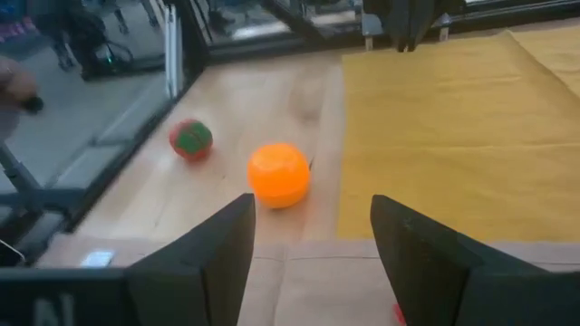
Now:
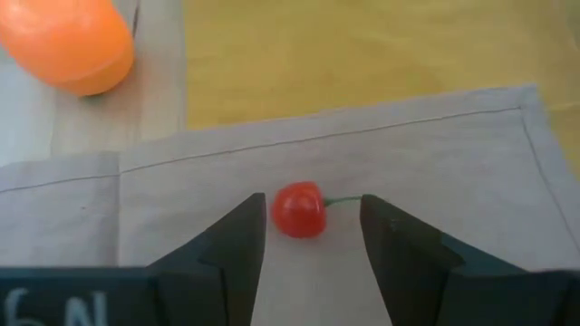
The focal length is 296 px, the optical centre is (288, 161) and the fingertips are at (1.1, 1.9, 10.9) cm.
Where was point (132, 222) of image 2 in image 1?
[289, 295]
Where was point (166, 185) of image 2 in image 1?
[315, 273]
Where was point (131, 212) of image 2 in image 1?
[289, 288]
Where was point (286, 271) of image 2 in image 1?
out of view
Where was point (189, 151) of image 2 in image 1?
[335, 253]
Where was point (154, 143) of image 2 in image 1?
[312, 243]
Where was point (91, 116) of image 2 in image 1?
[274, 220]
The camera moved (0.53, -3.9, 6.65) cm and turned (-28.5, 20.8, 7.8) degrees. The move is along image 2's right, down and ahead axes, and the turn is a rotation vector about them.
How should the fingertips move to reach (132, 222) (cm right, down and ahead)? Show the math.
Match in image 1: (289, 295)
Lens distortion: small
Corrected for the turn = (289, 295) rotated by (28.5, -20.8, -7.8) degrees = (188, 147)
Disparity in y = 147 - 222 = -75 px
Pixels from centre = 147 - 161 = -14 px
Depth = (focal length × move down - pixels from centre × move ahead) / disparity = (296 × (-3.9) - (-14) × 6.65) / (-75) = (-1154.4 - (-93.1)) / (-75) = -1061.3 / (-75) = 14.2 cm
Right of the camera = (x - centre x) × depth / focal length = (132 - 288) × 14.2 / 296 = -7.5 cm
Down from the camera = (y - centre y) × depth / focal length = (222 - 161) × 14.2 / 296 = 2.9 cm
Offset = (right, down, depth) - fingertips = (-7.5, 2.9, 14.2) - (1.1, 1.9, 10.9) = (-8.6, 1.0, 3.3) cm
Would the fingertips close on that exact spot? no
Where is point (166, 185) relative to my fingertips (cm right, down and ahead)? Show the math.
Match in image 1: (315, 273)
Lens distortion: small
Corrected for the turn = (315, 273) rotated by (28.5, -20.8, -7.8) degrees = (210, 123)
Disparity in y = 123 - 185 = -62 px
Pixels from centre = 123 - 161 = -38 px
Depth = (focal length × move down - pixels from centre × move ahead) / disparity = (296 × (-3.9) - (-38) × 6.65) / (-62) = (-1154.4 - (-252.7)) / (-62) = -901.7 / (-62) = 14.5 cm
Right of the camera = (x - centre x) × depth / focal length = (166 - 288) × 14.5 / 296 = -6.0 cm
Down from the camera = (y - centre y) × depth / focal length = (185 - 161) × 14.5 / 296 = 1.2 cm
Offset = (right, down, depth) - fingertips = (-6.0, 1.2, 14.5) - (1.1, 1.9, 10.9) = (-7.1, -0.7, 3.6) cm
Would the fingertips close on that exact spot? no
